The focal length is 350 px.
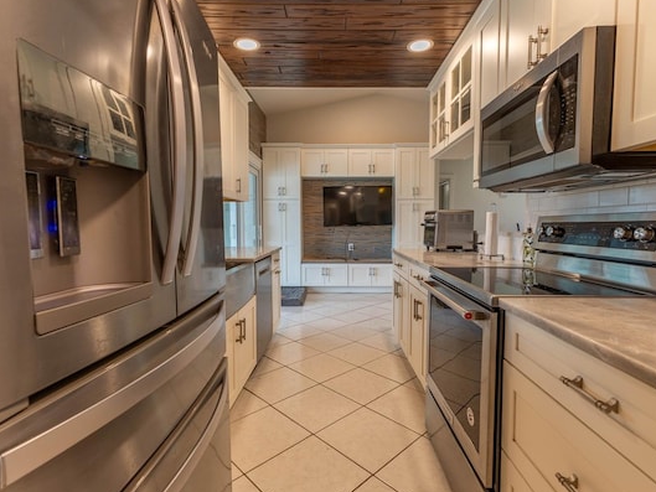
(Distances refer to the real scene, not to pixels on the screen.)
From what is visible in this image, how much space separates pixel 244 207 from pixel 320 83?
1960mm

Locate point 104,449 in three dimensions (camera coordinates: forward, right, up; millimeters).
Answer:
(642, -399, -364)

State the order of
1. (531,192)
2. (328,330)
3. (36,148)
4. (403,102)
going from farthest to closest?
(403,102) > (328,330) > (531,192) > (36,148)

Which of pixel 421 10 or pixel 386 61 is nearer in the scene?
pixel 421 10

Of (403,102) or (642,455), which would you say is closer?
(642,455)

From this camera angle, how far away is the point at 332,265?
538 centimetres

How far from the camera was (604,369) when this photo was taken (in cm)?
71

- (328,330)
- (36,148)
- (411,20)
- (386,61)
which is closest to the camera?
(36,148)

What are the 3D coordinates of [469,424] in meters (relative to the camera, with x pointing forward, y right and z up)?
(1.31, 0.53, -0.66)

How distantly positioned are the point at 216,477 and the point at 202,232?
772mm

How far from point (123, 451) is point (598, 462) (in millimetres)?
960

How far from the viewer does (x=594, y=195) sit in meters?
1.53

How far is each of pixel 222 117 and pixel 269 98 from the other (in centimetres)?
269

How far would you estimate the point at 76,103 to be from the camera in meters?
0.59

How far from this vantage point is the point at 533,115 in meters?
1.41

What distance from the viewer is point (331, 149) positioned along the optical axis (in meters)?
5.39

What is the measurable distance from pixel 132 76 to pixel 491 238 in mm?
2221

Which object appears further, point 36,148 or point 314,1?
point 314,1

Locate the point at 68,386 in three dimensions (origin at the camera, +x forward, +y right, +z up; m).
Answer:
(0.57, -0.41, -0.22)

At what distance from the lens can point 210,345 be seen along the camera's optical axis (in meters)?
1.10

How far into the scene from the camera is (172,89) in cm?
78

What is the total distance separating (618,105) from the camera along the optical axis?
108 cm

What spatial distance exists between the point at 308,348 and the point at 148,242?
102 inches
